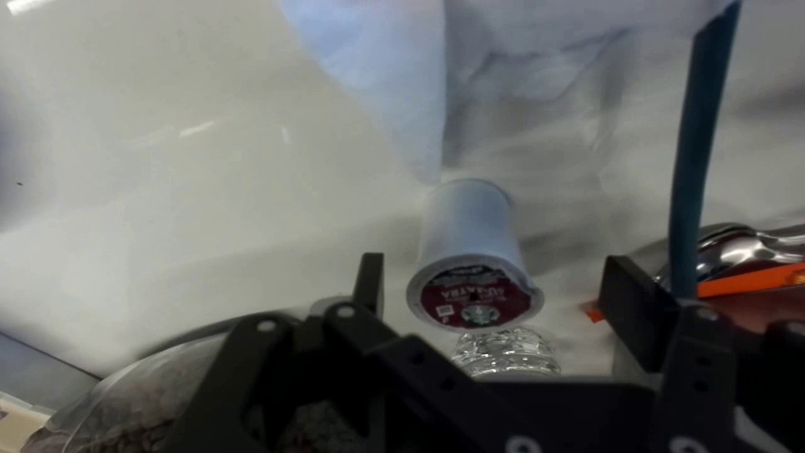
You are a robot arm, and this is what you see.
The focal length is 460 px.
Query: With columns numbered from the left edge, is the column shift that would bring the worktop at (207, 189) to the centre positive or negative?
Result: positive
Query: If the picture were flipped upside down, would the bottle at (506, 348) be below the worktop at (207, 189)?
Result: no
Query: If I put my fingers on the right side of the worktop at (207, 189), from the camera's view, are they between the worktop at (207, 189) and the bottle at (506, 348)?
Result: yes
